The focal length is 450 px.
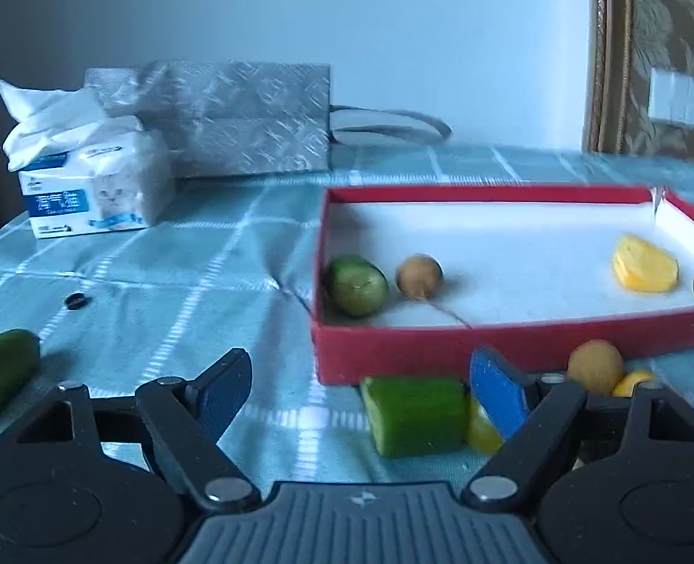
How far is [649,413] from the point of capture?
7.6cm

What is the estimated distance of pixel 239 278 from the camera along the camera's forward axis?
296 mm

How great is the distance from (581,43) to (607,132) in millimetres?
158

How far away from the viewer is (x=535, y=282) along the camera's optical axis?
0.917 ft

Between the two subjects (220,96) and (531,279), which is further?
(220,96)

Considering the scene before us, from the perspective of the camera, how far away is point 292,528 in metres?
0.055

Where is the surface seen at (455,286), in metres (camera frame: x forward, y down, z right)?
(0.280, 0.003, 0.068)

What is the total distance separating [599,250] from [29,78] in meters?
1.023

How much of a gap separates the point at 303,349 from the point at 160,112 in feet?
1.145

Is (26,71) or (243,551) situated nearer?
(243,551)

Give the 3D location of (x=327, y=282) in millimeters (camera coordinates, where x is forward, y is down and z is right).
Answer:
(245, 0, -10)

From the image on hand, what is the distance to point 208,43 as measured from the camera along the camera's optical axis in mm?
684

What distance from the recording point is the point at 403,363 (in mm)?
199

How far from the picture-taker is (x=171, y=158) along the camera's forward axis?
43.1cm

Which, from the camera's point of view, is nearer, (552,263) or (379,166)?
(552,263)

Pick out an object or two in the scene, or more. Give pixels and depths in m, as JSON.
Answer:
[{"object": "red tray", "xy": [549, 344], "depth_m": 0.193}]

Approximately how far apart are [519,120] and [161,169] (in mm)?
613

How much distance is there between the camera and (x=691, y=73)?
1.875ft
